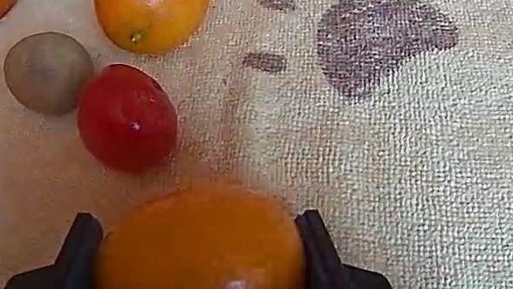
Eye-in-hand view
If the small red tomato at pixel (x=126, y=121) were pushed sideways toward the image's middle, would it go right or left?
Right.

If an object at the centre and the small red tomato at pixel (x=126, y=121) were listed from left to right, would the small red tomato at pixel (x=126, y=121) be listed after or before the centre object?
Before.

